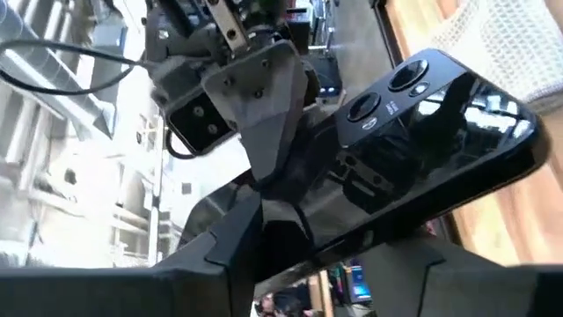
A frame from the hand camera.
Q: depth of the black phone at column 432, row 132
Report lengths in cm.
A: About 8.5 centimeters
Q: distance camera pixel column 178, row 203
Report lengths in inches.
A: About 153.3 inches
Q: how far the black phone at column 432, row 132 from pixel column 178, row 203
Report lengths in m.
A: About 4.135 meters
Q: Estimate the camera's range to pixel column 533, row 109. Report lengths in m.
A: About 0.296 meters
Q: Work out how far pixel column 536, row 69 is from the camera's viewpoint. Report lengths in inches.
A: About 11.6 inches
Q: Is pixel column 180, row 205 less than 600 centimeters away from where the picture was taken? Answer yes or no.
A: Yes
